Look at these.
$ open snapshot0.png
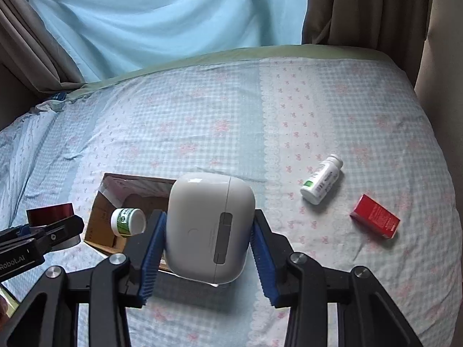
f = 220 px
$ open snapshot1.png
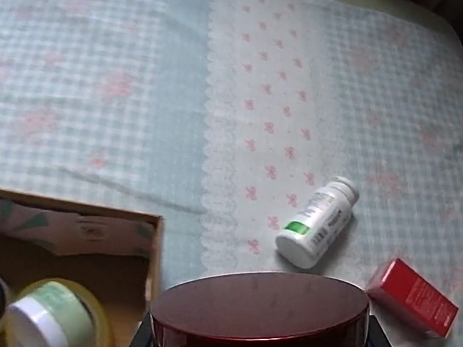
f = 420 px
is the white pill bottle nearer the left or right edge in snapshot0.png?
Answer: right
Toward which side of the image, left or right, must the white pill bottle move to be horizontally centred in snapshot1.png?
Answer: left
